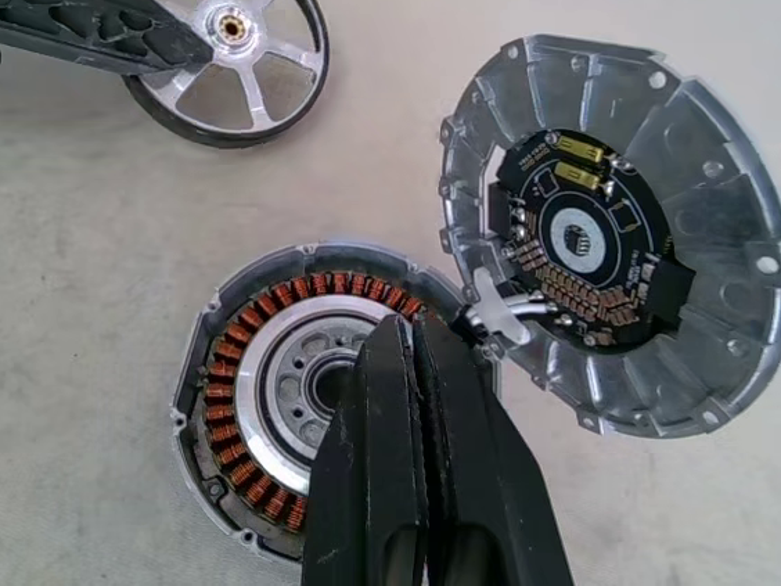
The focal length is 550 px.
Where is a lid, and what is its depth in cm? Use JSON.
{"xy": [615, 233], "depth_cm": 10.4}
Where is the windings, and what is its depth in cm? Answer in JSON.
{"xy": [222, 391], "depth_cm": 13.9}
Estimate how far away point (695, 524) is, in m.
0.150
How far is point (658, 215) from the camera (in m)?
0.094
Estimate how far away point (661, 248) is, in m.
0.095
